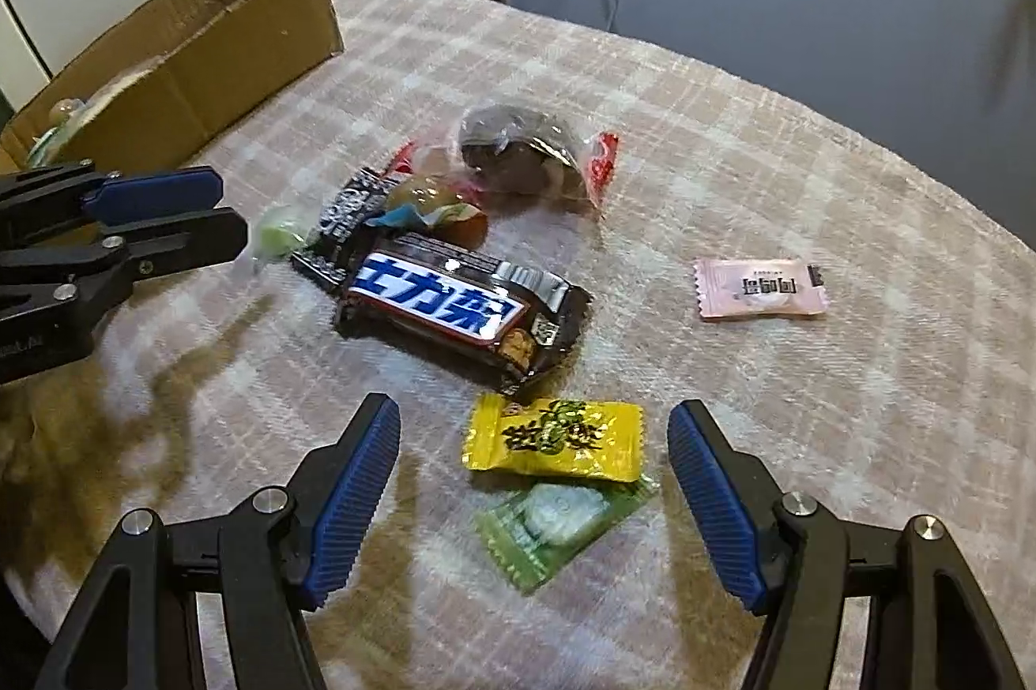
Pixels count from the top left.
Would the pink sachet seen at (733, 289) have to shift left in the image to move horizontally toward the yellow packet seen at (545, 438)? Yes
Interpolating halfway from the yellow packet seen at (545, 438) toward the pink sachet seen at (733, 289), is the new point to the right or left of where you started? Right
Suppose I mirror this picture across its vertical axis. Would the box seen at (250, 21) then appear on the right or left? Right
